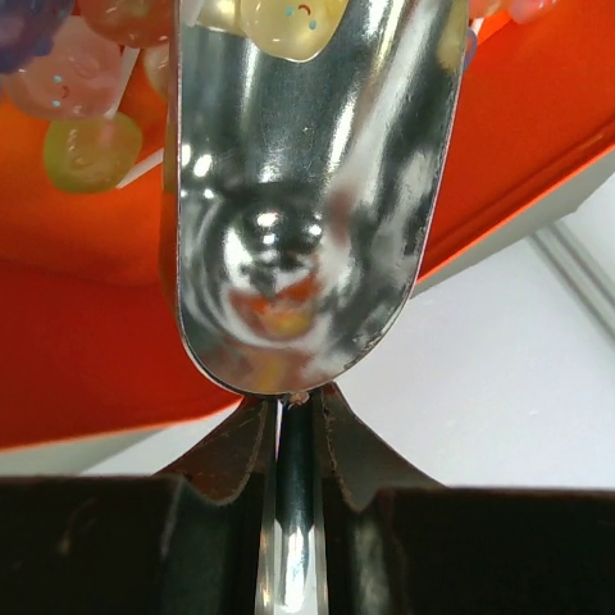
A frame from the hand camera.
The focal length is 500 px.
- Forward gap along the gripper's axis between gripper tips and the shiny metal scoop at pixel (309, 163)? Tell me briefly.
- 0.7 cm.
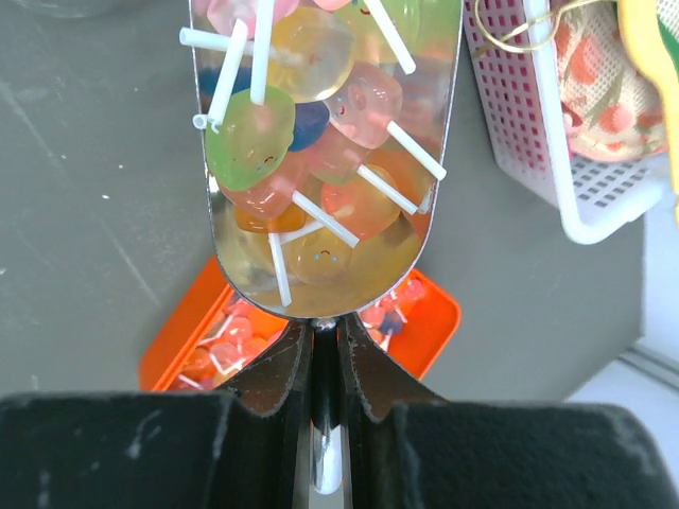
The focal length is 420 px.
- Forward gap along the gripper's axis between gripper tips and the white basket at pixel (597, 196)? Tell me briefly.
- 16.6 cm.
